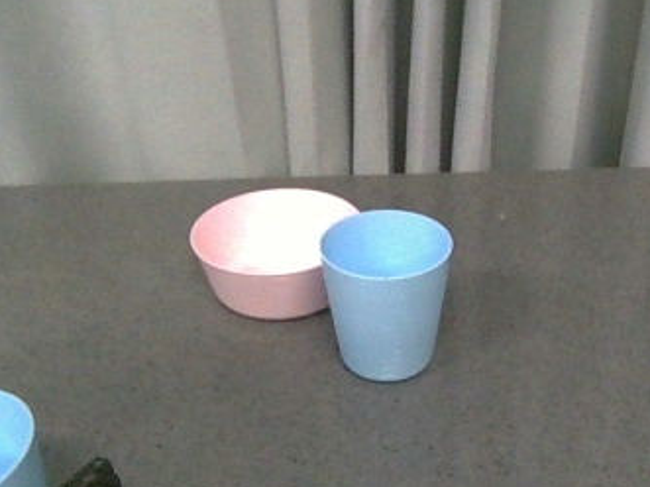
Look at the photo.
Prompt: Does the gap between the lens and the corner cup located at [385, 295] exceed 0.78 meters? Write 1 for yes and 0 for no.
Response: 0

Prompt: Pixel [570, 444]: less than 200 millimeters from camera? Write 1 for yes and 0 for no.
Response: 0

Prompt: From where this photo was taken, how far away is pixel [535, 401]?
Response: About 44.2 centimeters.

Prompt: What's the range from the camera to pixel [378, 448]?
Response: 41.6 centimeters, roughly.

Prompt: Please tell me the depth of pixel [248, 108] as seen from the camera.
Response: The camera is 70.6 centimeters from pixel [248, 108].

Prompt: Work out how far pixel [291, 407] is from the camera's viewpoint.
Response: Depth: 45.1 centimeters.

